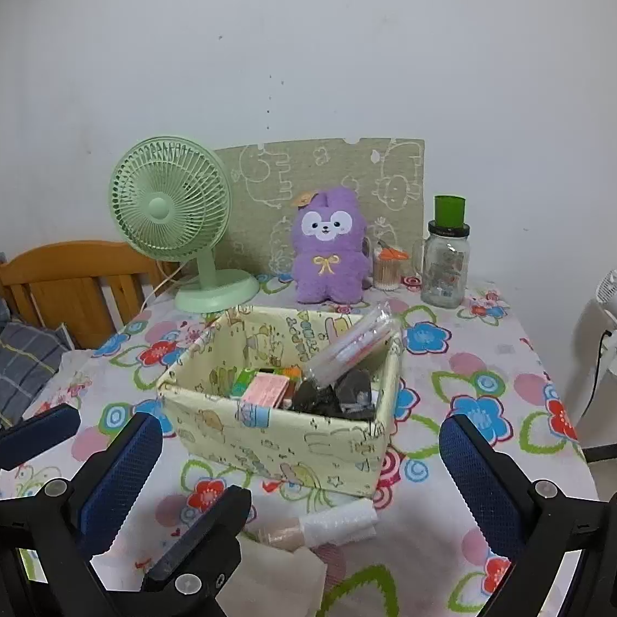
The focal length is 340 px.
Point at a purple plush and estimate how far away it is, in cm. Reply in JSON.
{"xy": [331, 265], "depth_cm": 55.9}
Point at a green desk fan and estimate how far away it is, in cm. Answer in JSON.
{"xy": [170, 187], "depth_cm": 44.8}
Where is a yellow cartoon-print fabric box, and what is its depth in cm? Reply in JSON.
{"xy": [309, 450], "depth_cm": 24.1}
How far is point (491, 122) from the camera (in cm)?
48.0
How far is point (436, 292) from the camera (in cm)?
52.8
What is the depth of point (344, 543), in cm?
22.6
